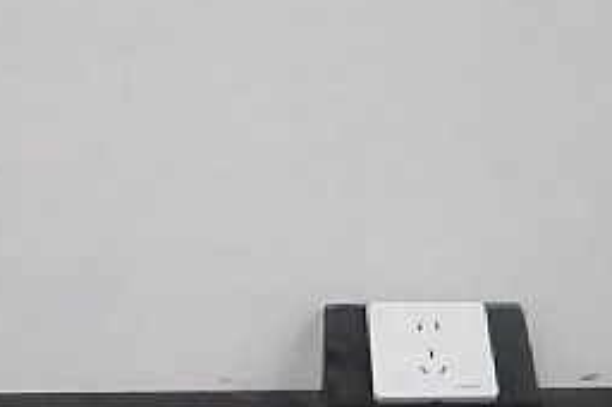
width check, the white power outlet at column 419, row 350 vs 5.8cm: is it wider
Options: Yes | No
Yes
